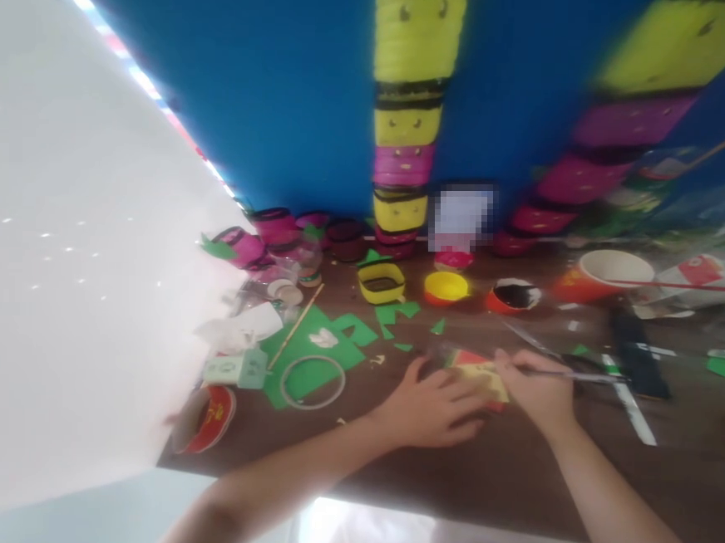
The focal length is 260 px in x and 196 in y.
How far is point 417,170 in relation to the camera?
0.300 metres

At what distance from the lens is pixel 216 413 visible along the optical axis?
0.990 feet

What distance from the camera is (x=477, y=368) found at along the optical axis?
348mm

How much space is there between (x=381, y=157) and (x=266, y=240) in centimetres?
21.6

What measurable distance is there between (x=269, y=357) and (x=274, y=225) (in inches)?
10.27

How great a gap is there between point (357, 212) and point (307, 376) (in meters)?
0.336

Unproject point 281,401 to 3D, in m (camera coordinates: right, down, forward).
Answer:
(-0.109, 0.232, 0.338)

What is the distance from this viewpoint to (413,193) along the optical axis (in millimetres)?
319

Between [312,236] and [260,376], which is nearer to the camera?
[260,376]

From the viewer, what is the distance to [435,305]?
0.420 meters

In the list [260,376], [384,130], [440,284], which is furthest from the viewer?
[440,284]

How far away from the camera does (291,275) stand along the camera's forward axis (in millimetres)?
382

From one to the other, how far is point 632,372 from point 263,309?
48.3 cm

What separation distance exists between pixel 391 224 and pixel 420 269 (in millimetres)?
138

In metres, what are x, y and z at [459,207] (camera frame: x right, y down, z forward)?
(0.144, -0.127, 0.419)

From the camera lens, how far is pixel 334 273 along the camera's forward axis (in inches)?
18.95

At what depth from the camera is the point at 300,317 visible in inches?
16.54

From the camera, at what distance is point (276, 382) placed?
351mm

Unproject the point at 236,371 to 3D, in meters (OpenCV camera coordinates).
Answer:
(-0.160, 0.169, 0.317)

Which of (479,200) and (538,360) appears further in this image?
(479,200)

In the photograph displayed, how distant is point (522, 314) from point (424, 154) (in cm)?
32.2

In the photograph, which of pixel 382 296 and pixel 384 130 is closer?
pixel 384 130

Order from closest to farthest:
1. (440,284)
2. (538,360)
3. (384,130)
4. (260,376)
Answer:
1. (384,130)
2. (538,360)
3. (260,376)
4. (440,284)
